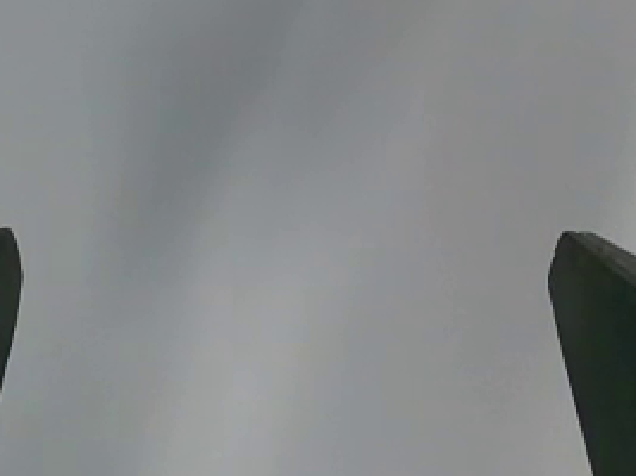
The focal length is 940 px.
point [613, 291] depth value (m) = 0.13
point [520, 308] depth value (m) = 0.30
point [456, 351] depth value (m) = 0.30
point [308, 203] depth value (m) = 0.29
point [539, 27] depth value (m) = 0.29
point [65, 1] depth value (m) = 0.27
